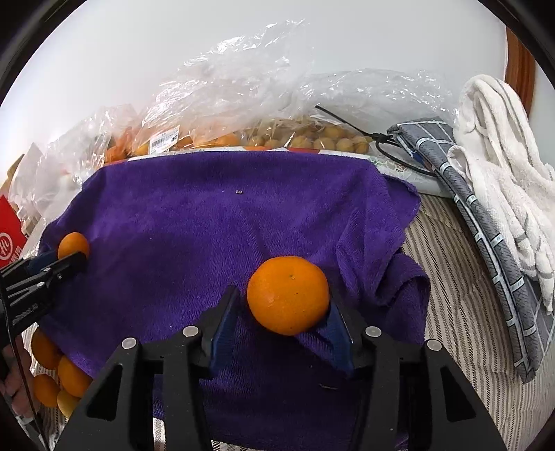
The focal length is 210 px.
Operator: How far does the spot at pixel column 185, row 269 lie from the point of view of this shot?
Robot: 14.5 centimeters
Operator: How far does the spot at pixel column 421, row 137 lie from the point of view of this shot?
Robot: 18.1 centimeters
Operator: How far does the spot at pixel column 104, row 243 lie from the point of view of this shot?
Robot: 16.0 centimeters
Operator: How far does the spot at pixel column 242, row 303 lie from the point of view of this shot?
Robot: 12.7 centimeters
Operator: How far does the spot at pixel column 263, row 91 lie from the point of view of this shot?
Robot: 22.3 centimeters
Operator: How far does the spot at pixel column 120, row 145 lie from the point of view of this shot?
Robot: 24.4 centimeters
